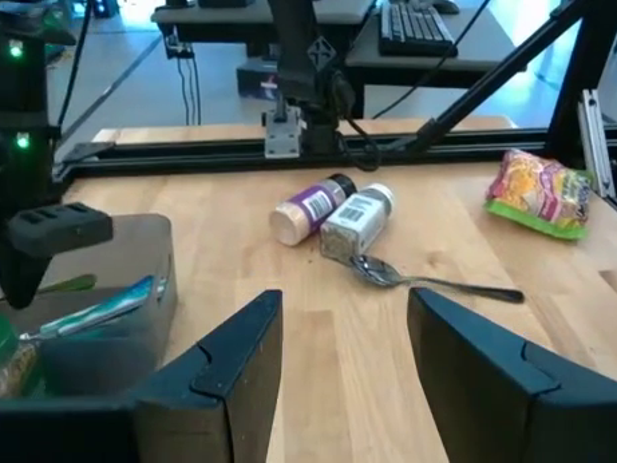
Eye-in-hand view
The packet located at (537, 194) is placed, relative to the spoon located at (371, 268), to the right in this shot.
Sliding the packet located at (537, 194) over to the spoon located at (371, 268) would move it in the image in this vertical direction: down.
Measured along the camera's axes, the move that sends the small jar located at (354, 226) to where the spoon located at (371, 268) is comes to 0.6in right, 1.6in down and 0.4in back.
